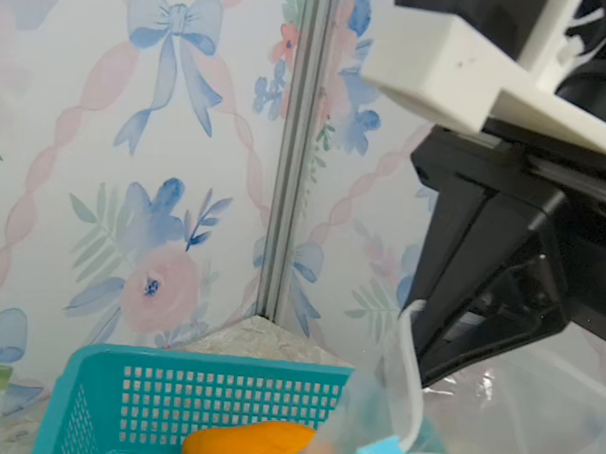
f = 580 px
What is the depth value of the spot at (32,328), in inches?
24.5 inches

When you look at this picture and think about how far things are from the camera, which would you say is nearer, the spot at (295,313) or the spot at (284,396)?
the spot at (284,396)

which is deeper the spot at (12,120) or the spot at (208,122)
the spot at (208,122)

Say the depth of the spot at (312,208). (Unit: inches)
36.5 inches

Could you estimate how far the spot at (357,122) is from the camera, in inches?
34.3 inches

